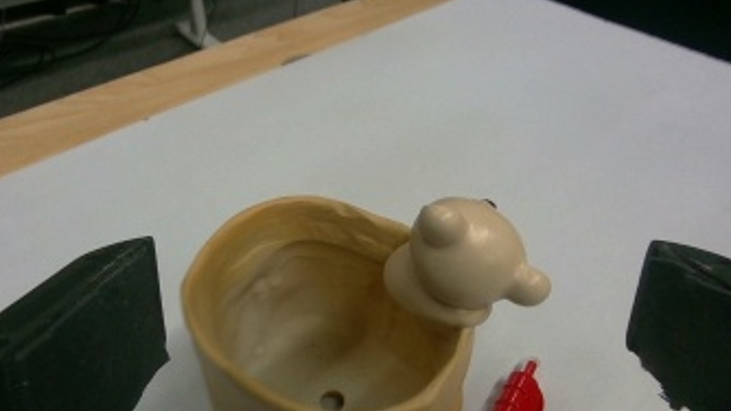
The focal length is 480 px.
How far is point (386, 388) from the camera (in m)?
0.17
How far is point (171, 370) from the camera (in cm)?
18.9
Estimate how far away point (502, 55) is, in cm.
39.1
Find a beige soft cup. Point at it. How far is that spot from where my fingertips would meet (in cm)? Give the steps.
Where the fingertips would meet: at (390, 270), depth ≈ 11.4 cm
Beige soft cup: at (335, 372), depth ≈ 18.0 cm
Forward = object depth - fingertip depth = 18.0 - 11.4 = 6.6 cm
Right of the fingertips ≈ -1.5 cm
Down from the fingertips ≈ 4.3 cm
Straight-line distance = √(forward² + right² + down²) = √(6.6² + (-1.5)² + 4.3²) = 8.0 cm
